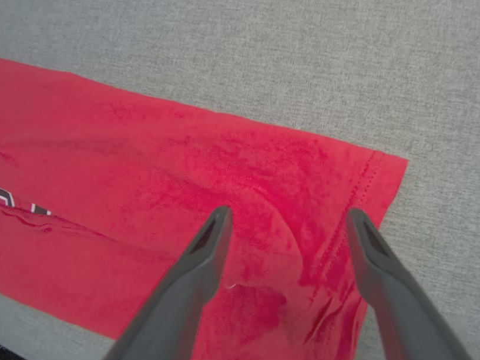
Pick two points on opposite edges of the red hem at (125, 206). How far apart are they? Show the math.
True span: about 14.7 cm
Opposite edges: (92, 330), (154, 98)
Apparent span = sqrt((154 - 92)^2 + (330 - 98)^2) = 240 px
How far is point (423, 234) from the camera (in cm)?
14.1
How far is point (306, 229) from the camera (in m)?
0.15
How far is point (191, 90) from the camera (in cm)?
17.4
